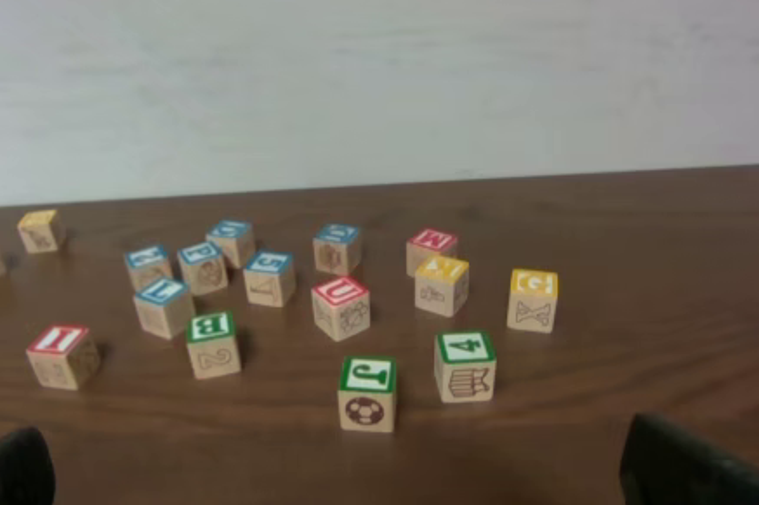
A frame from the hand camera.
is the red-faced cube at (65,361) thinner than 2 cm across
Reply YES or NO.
NO

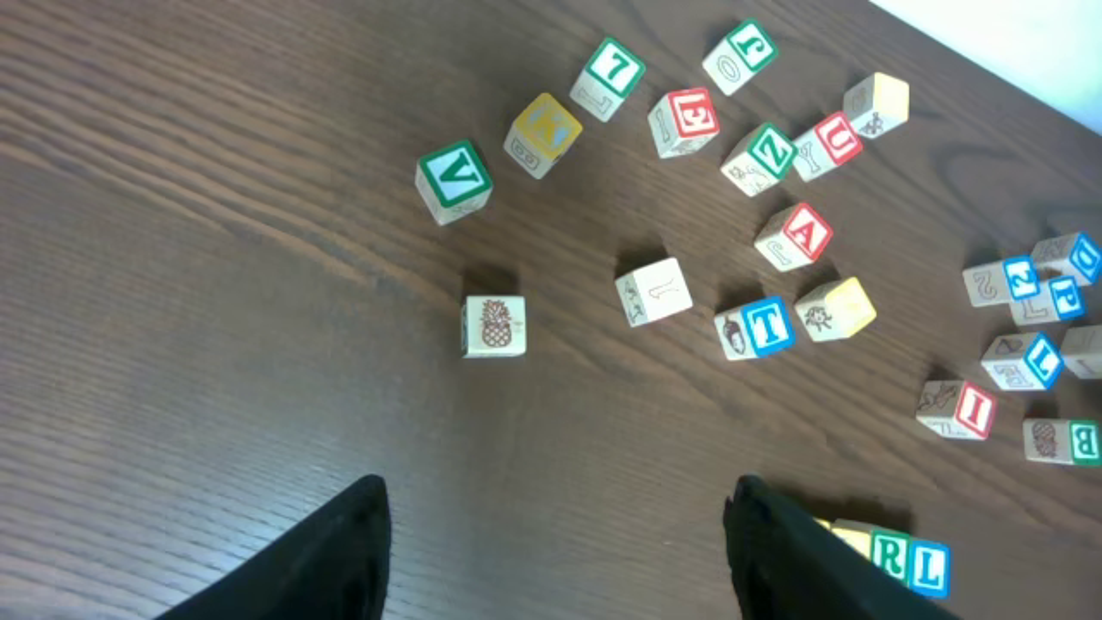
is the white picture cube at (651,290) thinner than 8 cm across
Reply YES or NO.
YES

